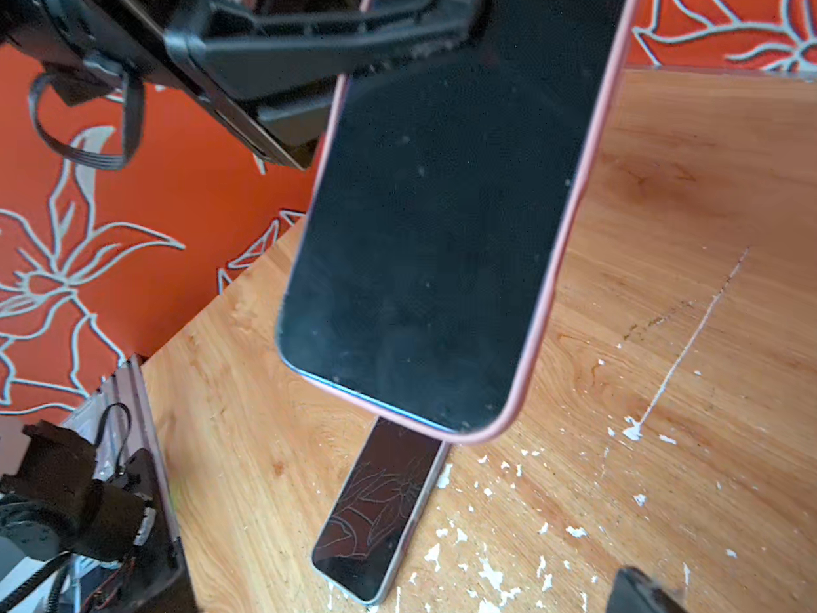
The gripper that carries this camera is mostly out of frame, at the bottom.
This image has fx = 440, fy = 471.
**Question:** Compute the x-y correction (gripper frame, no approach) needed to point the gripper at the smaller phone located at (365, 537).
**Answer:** 25 millimetres to the left, then 194 millimetres down

